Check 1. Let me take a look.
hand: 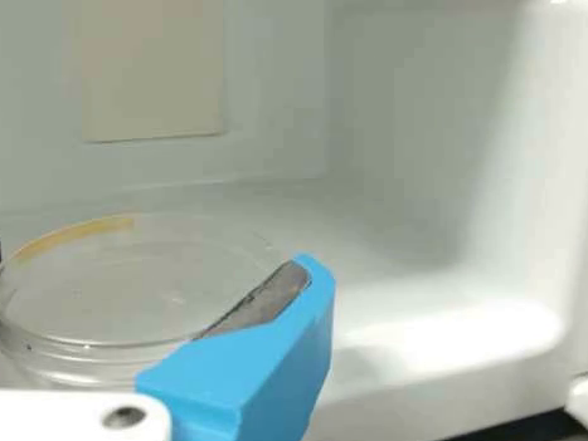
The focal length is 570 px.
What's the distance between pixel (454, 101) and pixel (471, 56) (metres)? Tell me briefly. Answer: Somewhere around 0.024 metres.
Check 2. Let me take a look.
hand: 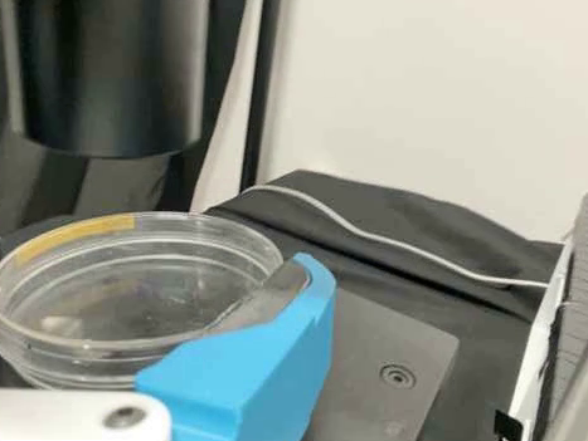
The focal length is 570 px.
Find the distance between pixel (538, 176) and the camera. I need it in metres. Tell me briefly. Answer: I'd say 0.828 metres.
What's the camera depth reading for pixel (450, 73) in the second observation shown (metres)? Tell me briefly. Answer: 0.840 metres.
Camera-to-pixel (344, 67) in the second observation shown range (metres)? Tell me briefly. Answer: The camera is 0.917 metres from pixel (344, 67) in the second observation shown.
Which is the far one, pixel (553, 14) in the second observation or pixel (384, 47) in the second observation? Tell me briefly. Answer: Pixel (384, 47) in the second observation lies farther out.
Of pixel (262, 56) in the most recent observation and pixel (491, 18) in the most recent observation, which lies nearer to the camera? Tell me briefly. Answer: It's pixel (491, 18) in the most recent observation.
